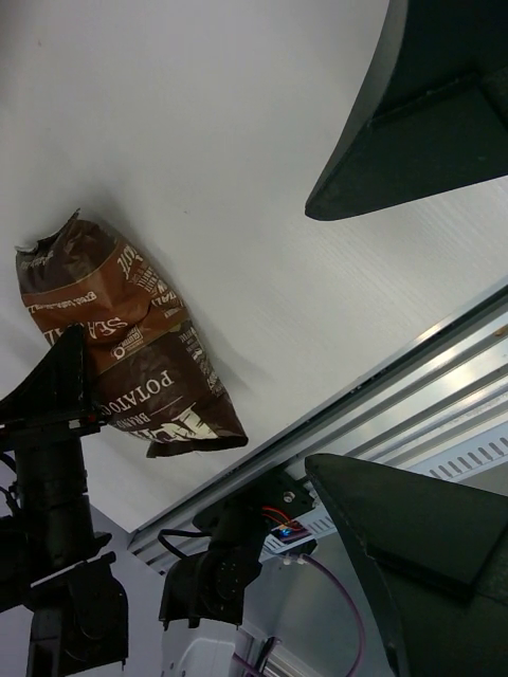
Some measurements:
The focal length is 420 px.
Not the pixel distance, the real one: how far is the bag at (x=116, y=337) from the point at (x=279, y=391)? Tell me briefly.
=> Best guess: 16.8cm.
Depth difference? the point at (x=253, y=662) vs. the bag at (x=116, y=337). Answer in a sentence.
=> That's about 35.8cm.
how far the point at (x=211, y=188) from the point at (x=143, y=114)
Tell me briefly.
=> Just about 7.6cm.
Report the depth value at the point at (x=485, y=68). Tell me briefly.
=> Close to 6.6cm.
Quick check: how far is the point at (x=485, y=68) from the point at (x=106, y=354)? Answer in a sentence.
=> My estimate is 35.0cm.
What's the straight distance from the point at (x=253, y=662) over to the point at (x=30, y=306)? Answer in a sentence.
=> The distance is about 72.4cm.
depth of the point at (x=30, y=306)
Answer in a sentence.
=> It's roughly 37.5cm from the lens.
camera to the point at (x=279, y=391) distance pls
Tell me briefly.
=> 42.4cm, roughly.
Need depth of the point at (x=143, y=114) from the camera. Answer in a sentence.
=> The depth is 32.2cm.
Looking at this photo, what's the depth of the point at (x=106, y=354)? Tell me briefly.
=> Around 36.5cm.
